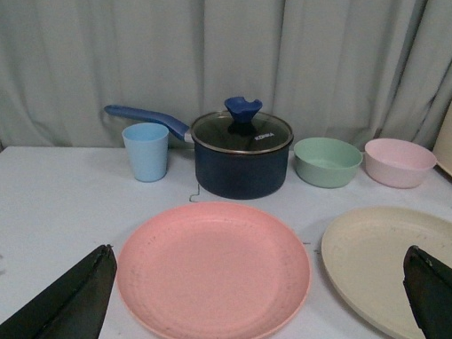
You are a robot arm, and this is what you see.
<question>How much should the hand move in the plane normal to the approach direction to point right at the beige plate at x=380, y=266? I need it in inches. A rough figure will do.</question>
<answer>Right: 8 inches; down: 10 inches.</answer>
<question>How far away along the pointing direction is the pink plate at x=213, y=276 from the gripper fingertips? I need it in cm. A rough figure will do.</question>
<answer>23 centimetres.</answer>
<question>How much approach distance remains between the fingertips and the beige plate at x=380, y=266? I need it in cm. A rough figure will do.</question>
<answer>25 centimetres.</answer>
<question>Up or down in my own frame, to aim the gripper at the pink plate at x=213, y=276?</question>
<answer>Down.</answer>
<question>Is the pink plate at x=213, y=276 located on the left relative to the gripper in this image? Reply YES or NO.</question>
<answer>YES.</answer>
